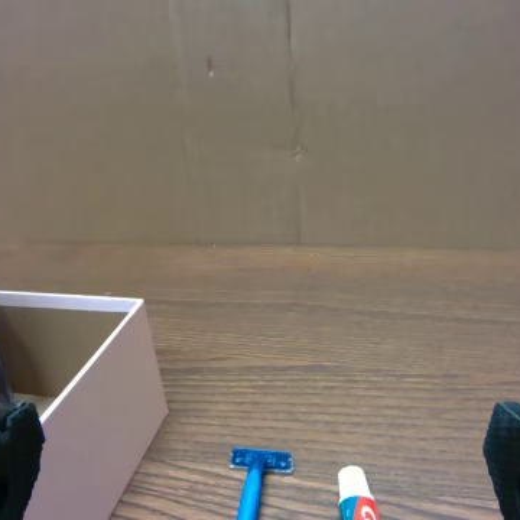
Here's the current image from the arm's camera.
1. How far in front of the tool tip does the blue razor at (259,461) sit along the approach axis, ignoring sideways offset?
Approx. 15.1 centimetres.
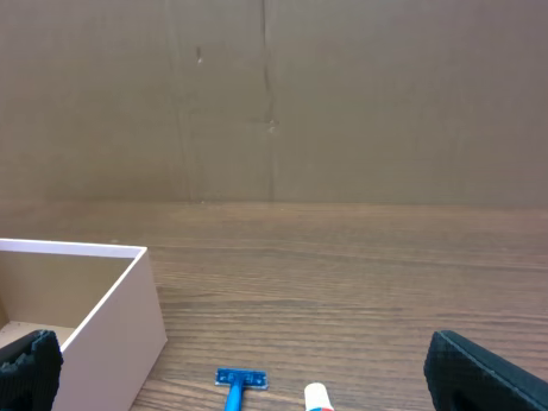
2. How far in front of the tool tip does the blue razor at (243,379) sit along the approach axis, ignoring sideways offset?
Approx. 15.6 centimetres.
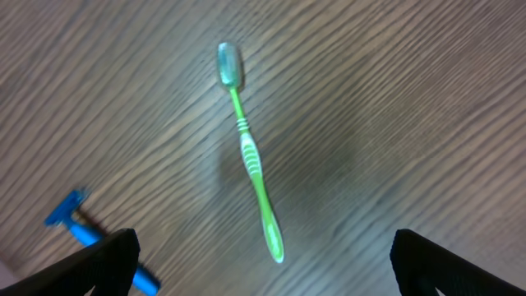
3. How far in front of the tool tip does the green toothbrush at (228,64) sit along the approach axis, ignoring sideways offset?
Approx. 14.7 centimetres.
